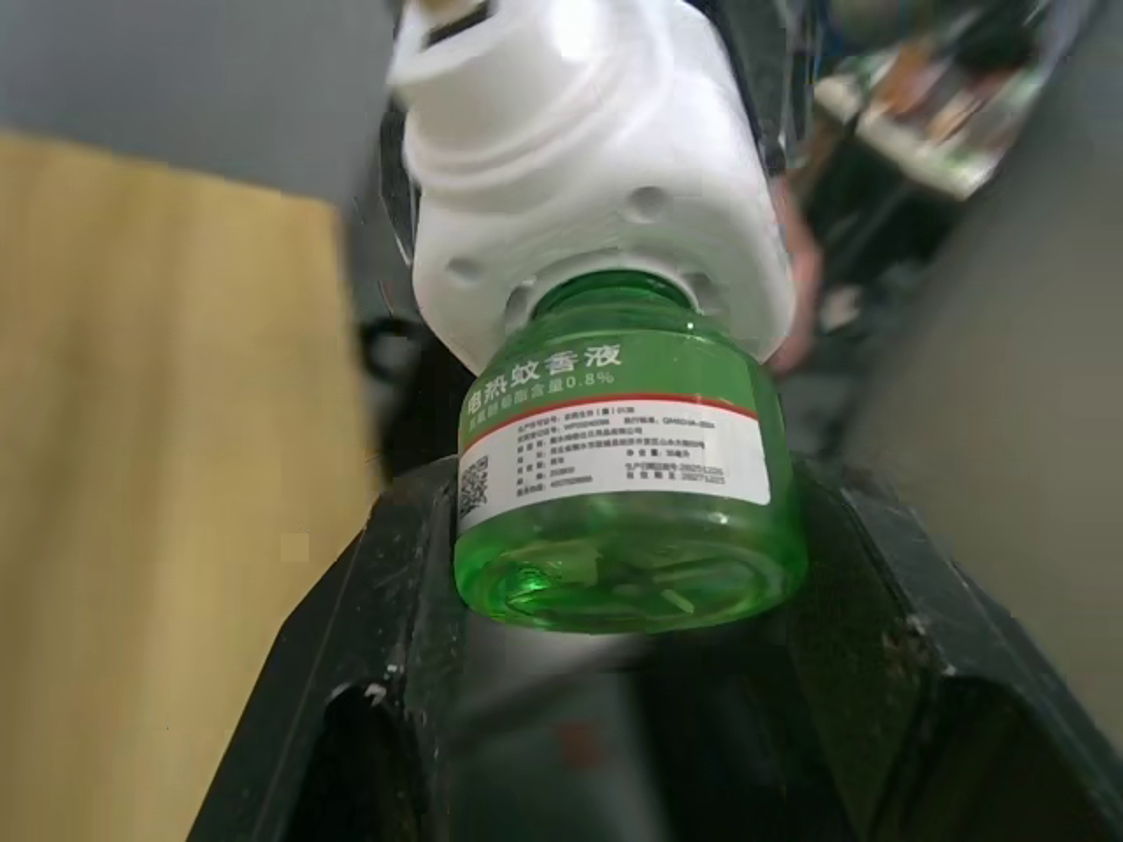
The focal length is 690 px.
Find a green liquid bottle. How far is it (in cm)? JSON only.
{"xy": [627, 500], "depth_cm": 6.8}
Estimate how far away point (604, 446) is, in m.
0.070
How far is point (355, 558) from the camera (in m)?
0.070
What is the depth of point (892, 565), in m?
0.065
